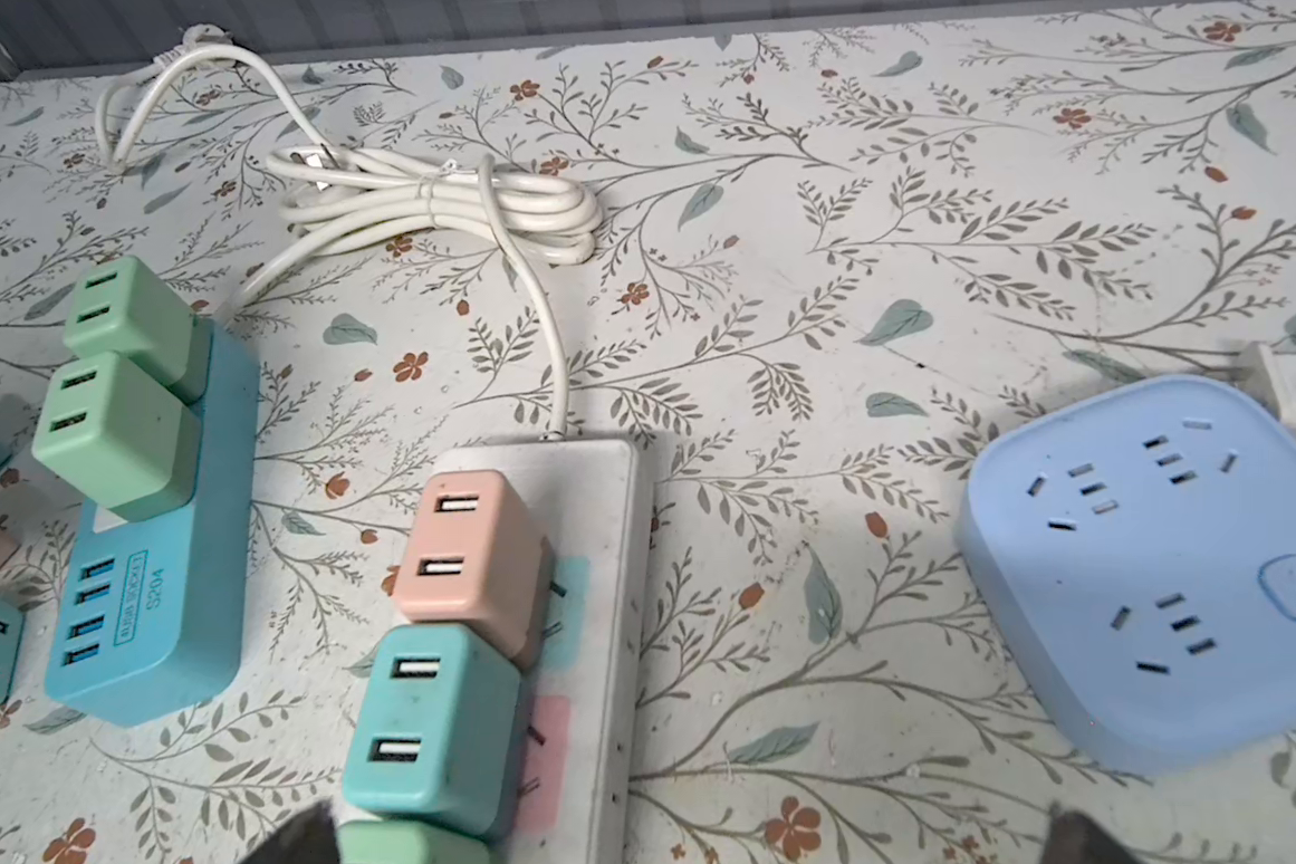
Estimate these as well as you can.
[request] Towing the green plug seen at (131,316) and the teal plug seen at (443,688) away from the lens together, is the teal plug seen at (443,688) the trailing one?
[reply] Yes.
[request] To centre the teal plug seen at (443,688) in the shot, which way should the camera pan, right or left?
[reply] Left.
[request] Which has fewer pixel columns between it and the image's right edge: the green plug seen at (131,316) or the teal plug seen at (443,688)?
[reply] The teal plug.
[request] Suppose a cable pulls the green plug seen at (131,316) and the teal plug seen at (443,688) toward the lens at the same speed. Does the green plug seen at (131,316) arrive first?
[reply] No.
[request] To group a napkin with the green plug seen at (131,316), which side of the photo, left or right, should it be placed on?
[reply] Left.
